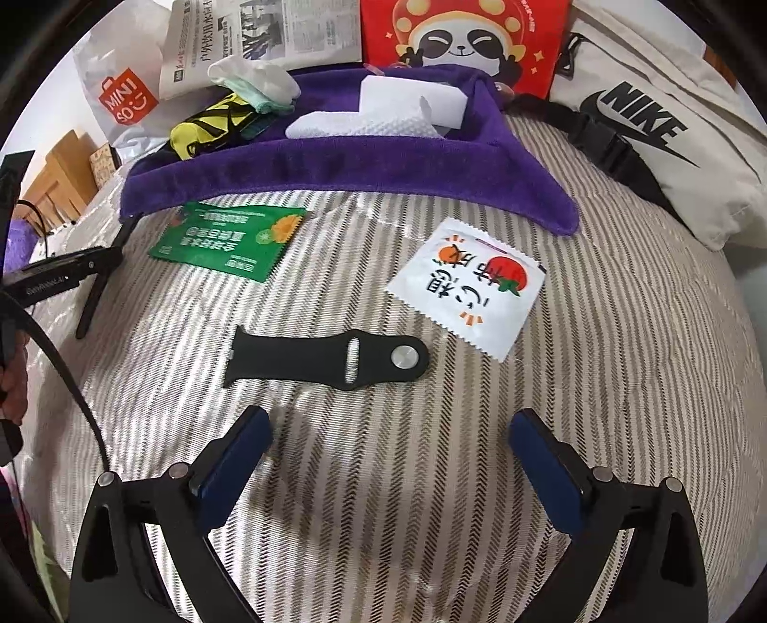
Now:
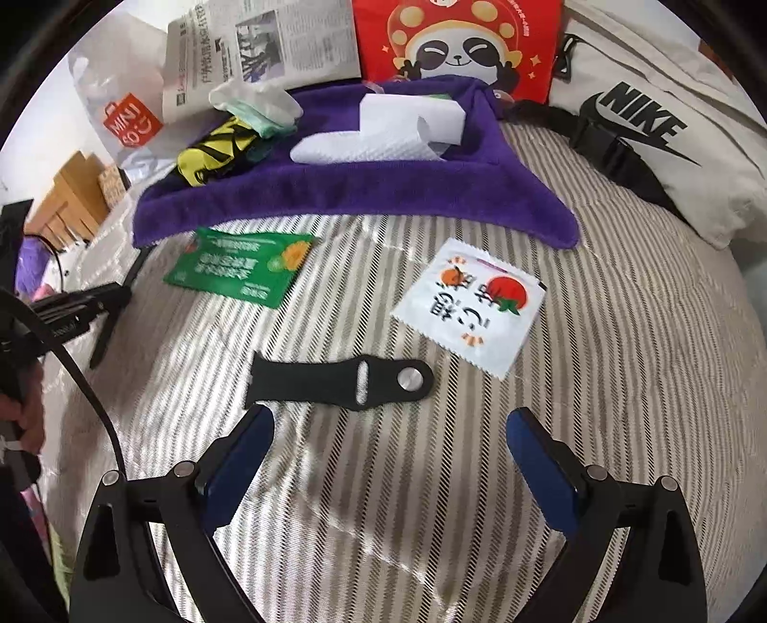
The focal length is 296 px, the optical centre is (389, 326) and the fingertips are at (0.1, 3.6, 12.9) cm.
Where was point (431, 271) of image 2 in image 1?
[428, 248]
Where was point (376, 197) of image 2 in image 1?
[373, 174]
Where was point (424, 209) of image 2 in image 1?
[422, 188]
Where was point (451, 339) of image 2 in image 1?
[449, 317]
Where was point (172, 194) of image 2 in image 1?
[162, 167]
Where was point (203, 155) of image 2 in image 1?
[197, 129]
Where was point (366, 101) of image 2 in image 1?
[366, 81]
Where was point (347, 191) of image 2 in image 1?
[343, 167]
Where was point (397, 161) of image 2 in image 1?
[397, 137]
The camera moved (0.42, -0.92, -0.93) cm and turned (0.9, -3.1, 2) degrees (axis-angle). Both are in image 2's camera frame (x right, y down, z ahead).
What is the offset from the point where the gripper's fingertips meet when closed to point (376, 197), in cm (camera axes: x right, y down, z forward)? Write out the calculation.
Same point in image 1: (373, 174)
Lens distortion: too large to triangulate
Estimated depth ~ 17.8 cm
Right of the camera ~ -0.8 cm
Down from the camera ~ -8.3 cm
Offset = (right, down, depth) - fingertips = (-0.8, -8.3, 17.8) - (0.1, 3.6, 12.9) = (-0.9, -11.9, 4.9) cm
If I closed now, would that point be between the fingertips? no
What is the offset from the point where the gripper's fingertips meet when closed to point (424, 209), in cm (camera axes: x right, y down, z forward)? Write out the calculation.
Same point in image 1: (422, 188)
Lens distortion: too large to triangulate
Estimated depth ~ 17.8 cm
Right of the camera ~ 2.2 cm
Down from the camera ~ -7.5 cm
Offset = (right, down, depth) - fingertips = (2.2, -7.5, 17.8) - (0.1, 3.6, 12.9) = (2.1, -11.1, 4.9) cm
If I closed now, would that point be between the fingertips? no
